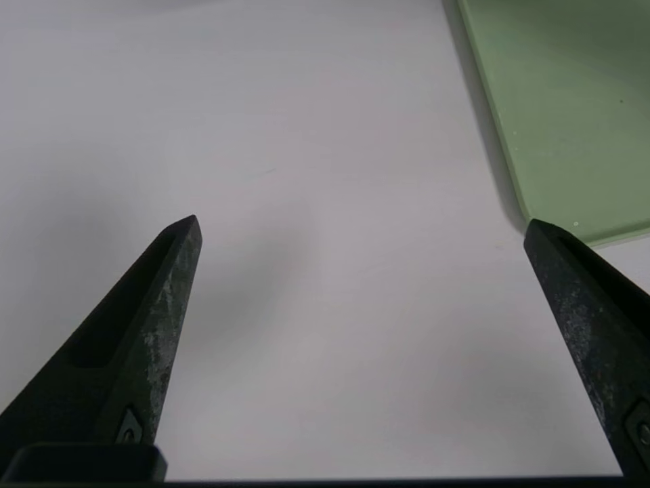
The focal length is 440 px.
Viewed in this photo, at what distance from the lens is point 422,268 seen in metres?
0.270

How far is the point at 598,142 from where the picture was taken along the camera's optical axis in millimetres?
276

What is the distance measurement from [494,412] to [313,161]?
0.189 metres

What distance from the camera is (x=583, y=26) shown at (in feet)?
0.947

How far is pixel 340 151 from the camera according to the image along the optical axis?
0.931ft

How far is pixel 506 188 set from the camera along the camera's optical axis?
0.906ft

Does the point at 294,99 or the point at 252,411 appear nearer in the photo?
the point at 252,411

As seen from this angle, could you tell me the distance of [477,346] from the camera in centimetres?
26.2

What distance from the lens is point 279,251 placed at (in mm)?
275

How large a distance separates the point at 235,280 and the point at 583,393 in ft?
0.725

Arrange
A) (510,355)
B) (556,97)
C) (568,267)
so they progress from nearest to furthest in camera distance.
1. (568,267)
2. (510,355)
3. (556,97)

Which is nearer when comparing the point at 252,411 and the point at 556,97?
the point at 252,411

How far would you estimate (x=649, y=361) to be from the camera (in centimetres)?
7.6

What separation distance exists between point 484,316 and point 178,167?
216 mm

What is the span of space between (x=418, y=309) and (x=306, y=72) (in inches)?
6.76

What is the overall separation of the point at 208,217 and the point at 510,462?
0.235m

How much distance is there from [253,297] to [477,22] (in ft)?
0.770

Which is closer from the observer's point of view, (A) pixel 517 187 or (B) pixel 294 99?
(A) pixel 517 187

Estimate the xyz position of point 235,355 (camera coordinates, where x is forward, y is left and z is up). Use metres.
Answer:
(0.266, 0.055, -0.068)

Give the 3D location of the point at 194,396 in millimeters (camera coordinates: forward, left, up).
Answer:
(264, 79, -92)

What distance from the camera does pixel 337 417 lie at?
0.259 m

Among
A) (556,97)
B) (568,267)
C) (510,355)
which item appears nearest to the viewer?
(568,267)

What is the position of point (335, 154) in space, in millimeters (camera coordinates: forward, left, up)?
(283, -7, 58)
